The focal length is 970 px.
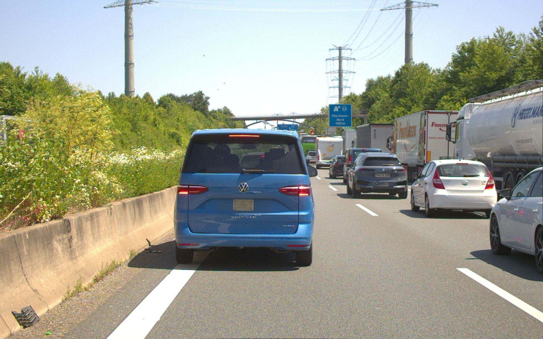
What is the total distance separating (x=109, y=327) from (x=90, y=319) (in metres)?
0.43

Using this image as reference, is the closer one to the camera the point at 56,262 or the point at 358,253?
the point at 56,262

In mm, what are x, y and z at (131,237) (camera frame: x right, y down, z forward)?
(-2050, 1060, 14421)

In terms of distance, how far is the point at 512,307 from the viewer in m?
9.85

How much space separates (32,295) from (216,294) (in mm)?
2434

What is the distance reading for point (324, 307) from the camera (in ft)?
31.9

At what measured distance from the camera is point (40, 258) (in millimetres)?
9237

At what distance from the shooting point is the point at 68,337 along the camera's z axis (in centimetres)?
797

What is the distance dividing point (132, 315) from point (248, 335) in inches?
53.5

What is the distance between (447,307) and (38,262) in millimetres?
4107

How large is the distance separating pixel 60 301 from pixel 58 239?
35.4 inches

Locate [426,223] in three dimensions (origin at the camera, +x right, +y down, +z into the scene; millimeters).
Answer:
(3639, 1328, 22532)

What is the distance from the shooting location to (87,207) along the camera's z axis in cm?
1086

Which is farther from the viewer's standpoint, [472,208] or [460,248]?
[472,208]

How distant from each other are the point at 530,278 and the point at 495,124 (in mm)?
21471

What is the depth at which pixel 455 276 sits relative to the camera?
1246 centimetres

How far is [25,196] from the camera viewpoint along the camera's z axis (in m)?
9.70

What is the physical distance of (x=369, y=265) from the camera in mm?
13623

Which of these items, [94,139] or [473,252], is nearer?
[94,139]

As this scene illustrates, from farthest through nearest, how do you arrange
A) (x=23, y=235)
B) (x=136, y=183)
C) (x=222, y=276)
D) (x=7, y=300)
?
(x=136, y=183) > (x=222, y=276) > (x=23, y=235) > (x=7, y=300)

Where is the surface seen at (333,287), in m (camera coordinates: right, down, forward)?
(0.74, 1.40, 11.23)

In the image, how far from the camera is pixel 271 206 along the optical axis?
1244 cm

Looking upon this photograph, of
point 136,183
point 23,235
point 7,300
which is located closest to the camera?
point 7,300
